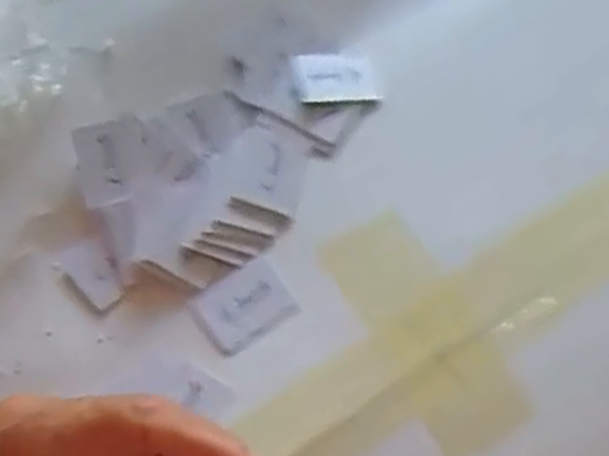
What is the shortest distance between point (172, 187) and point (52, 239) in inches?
2.46

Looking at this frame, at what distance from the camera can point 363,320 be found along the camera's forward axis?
0.392 m

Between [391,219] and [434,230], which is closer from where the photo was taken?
[391,219]

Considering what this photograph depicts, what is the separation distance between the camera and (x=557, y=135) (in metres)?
0.474

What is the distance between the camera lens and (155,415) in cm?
26.4

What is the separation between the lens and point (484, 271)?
40.6cm

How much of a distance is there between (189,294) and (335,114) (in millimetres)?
117

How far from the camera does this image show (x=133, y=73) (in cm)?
43.1

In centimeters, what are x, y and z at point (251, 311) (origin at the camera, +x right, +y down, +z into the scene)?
(-2.4, 3.9, 39.1)

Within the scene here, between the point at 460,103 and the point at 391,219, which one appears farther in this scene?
the point at 460,103

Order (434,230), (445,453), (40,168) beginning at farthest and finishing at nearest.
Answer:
(434,230) → (40,168) → (445,453)

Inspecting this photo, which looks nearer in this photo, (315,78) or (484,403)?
(484,403)

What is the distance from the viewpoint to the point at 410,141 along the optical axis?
0.449 metres

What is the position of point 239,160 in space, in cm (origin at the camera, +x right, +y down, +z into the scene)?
(-3.2, -3.1, 41.9)

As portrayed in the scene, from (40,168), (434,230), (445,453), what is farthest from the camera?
(434,230)

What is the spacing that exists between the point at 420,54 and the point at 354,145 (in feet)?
0.197

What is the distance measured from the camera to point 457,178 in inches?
18.08

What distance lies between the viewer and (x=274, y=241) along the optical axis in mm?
407

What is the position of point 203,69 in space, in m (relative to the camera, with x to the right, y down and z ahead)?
(-0.051, -0.078, 0.441)

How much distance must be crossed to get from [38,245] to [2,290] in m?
0.027

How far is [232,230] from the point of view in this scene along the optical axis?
40.4cm

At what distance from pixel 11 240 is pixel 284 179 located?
0.438 feet
